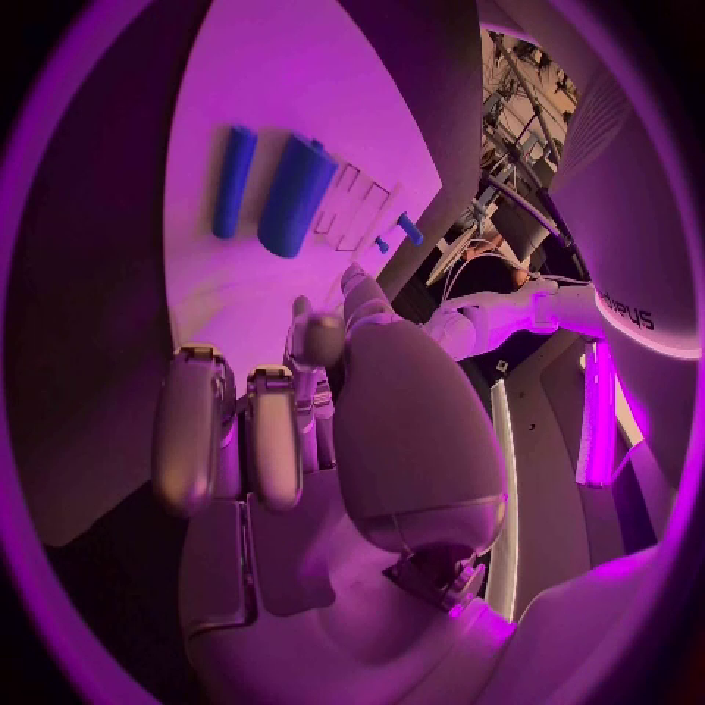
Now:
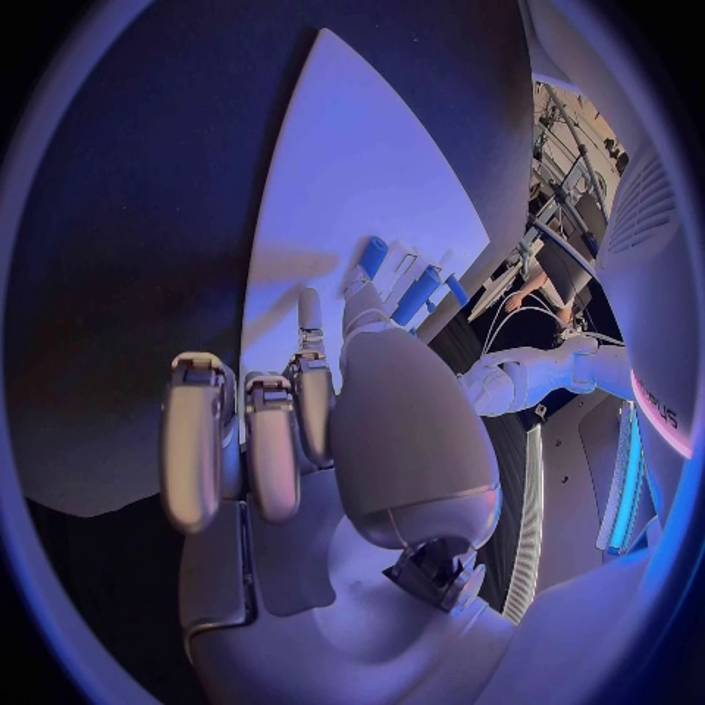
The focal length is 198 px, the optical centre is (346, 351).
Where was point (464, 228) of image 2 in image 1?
[414, 160]
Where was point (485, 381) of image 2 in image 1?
[445, 325]
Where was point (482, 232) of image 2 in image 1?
[433, 172]
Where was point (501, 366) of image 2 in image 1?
[460, 310]
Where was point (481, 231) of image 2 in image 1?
[432, 170]
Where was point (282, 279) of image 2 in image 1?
[208, 186]
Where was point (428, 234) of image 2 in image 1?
[373, 155]
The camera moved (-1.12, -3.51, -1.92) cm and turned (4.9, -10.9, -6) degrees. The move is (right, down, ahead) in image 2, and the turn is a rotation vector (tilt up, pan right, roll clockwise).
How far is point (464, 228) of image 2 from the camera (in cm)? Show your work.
In image 1: (414, 160)
Lens distortion: too large to triangulate
Depth ≈ 19.8 cm
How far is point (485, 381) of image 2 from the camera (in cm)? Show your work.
In image 1: (445, 325)
Lens distortion: too large to triangulate
Depth ≈ 33.8 cm
